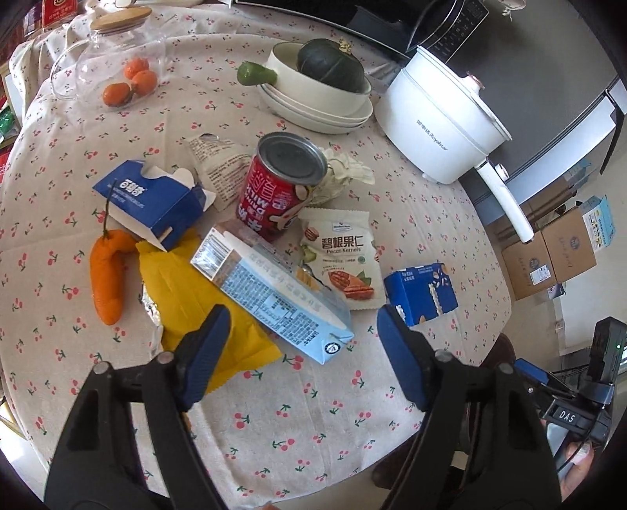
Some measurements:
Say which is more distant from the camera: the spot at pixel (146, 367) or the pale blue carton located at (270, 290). The pale blue carton located at (270, 290).
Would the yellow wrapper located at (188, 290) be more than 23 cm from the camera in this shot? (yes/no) No.
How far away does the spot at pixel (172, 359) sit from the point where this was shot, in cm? 6.9 cm.
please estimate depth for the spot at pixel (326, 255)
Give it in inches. 8.9 in.
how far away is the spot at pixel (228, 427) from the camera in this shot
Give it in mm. 138 mm.
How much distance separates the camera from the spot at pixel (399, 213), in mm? 298 mm.
